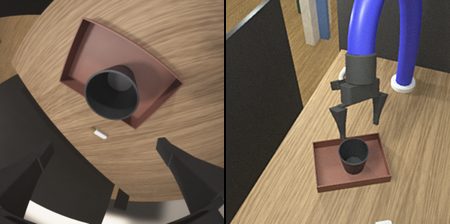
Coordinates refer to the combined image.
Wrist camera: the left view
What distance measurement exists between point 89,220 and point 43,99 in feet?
2.829

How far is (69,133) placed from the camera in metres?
0.414

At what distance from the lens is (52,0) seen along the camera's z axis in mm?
368

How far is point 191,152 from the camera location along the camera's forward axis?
0.319 metres

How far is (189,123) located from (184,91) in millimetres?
98

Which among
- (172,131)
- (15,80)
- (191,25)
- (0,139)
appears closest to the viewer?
(191,25)

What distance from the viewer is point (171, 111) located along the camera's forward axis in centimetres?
25.7

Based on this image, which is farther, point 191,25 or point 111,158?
point 111,158

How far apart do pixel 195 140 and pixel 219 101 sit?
141mm

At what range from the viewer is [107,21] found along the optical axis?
17.6cm

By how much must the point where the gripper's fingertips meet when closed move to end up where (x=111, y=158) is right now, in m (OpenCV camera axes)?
(0.005, 0.151, 0.333)

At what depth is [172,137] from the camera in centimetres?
30.1

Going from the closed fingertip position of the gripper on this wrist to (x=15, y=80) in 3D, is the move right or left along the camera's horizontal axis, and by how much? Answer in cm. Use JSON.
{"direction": "left", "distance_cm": 49.3}

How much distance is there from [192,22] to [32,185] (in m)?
0.312

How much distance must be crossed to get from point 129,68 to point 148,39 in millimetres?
71

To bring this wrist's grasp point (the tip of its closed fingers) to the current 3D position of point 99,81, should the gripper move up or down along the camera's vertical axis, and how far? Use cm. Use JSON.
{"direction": "up", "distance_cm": 9.2}

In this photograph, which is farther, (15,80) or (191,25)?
(15,80)

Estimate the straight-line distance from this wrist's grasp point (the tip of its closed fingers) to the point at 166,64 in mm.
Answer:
194

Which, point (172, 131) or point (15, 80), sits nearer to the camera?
point (172, 131)

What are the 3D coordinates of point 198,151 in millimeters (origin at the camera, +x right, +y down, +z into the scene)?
(298, 135, 310)

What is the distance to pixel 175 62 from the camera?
0.631ft

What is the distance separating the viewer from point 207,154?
0.307 meters

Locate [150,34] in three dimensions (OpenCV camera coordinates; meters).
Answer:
(0.073, -0.142, 0.174)

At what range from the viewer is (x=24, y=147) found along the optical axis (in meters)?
0.425

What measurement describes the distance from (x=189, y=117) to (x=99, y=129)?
0.852 feet

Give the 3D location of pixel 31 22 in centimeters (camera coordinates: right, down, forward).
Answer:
(-86.1, -98.9, 78.4)

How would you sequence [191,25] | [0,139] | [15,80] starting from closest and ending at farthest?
[191,25] → [0,139] → [15,80]
